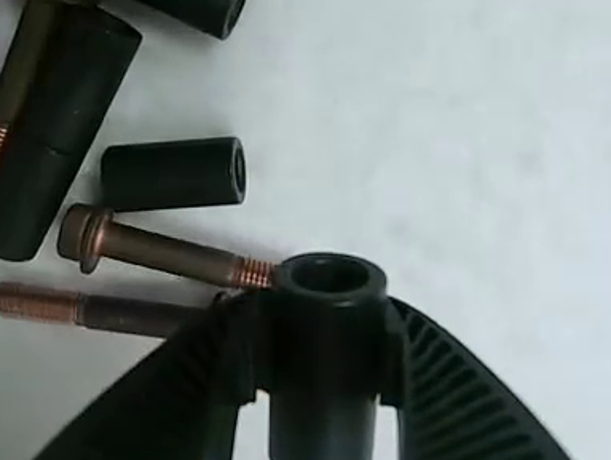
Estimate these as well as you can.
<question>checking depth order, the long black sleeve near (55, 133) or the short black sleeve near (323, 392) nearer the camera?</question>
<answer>The short black sleeve.</answer>
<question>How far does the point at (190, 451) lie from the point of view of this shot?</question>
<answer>9.2 cm.</answer>
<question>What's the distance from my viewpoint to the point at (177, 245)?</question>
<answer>19.2 cm.</answer>
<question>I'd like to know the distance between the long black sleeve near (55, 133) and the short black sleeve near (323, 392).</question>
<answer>9.9 cm.</answer>
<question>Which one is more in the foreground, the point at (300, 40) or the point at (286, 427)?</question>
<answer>The point at (286, 427).</answer>
